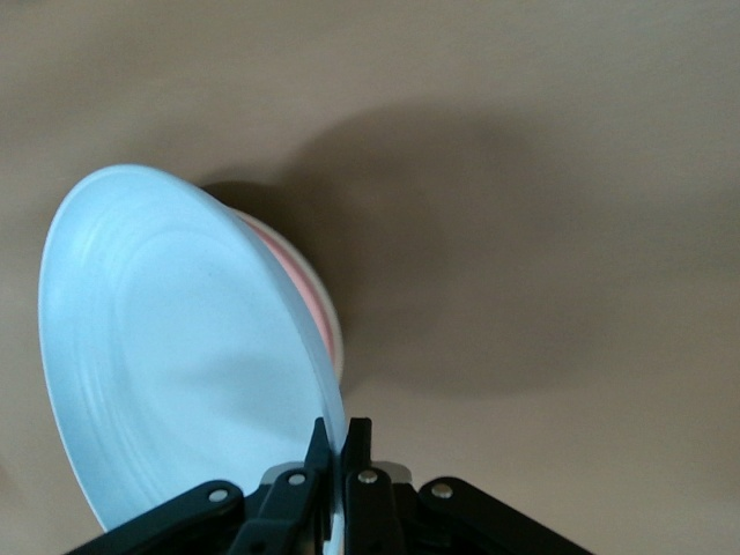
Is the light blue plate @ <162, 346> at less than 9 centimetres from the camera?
No.
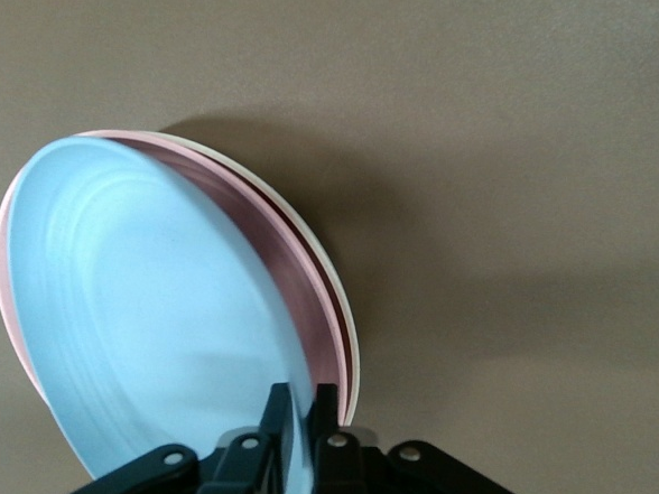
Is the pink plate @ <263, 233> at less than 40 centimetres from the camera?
Yes.
